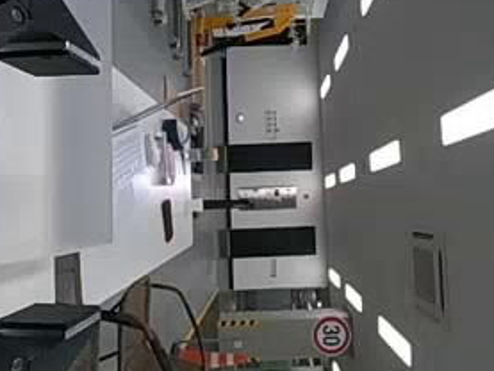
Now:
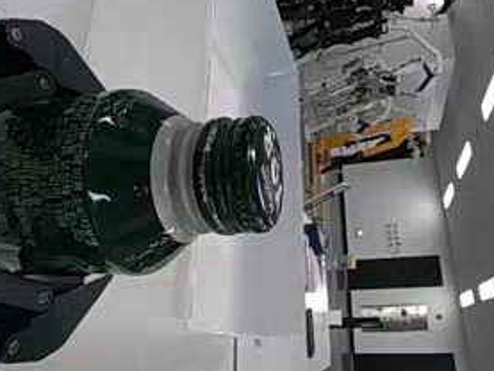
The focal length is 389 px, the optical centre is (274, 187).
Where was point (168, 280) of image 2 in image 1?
out of view
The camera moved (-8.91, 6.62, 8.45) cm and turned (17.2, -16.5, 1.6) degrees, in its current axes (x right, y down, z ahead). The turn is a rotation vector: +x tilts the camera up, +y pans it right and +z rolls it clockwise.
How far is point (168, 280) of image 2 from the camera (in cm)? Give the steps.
Match in image 1: out of view, so can't triangulate
Depth ≈ 31.1 cm
